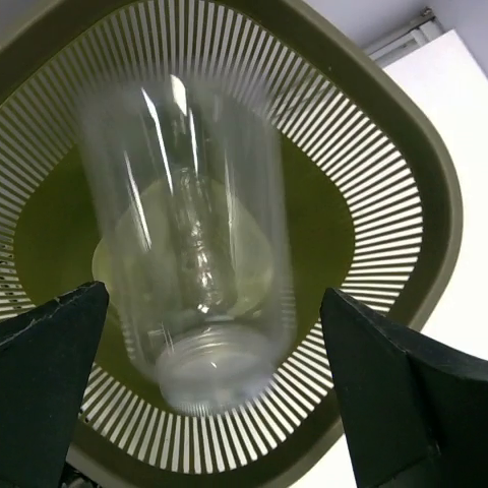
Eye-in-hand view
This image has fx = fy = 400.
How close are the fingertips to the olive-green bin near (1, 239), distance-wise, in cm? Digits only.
18.2
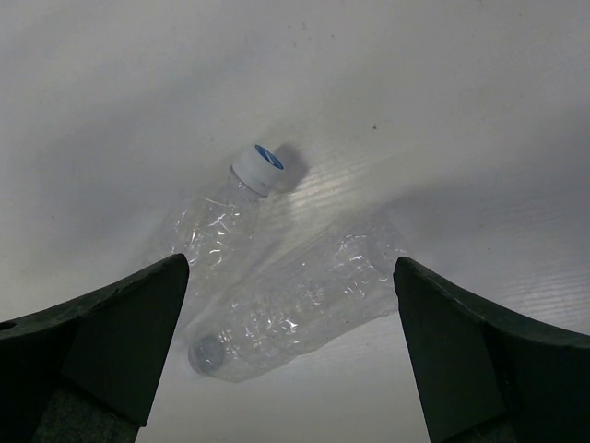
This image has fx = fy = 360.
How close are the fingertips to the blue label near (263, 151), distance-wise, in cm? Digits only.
11.3
